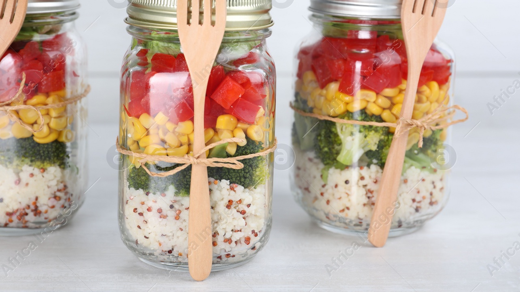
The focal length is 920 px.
[request] Work out how far the fork handle located at [199, 200] is from the camera's viewpoint. Give it in m.
[reply] 0.451
[request] Is the mason jar with silver lid located at [174, 129] less than 0.7 m from the camera?
[reply] Yes
[request] how far away is the gold metal jar lid located at [165, 7] from the camera in this shot
Give it in m.
[reply] 0.450
[request] Give me the range from the camera to the wooden fork located at [199, 71]. Give it in m.
[reply] 0.444
[request] Please report the distance between the lens and the spot at pixel [408, 51]. Give it in m.
[reply] 0.493
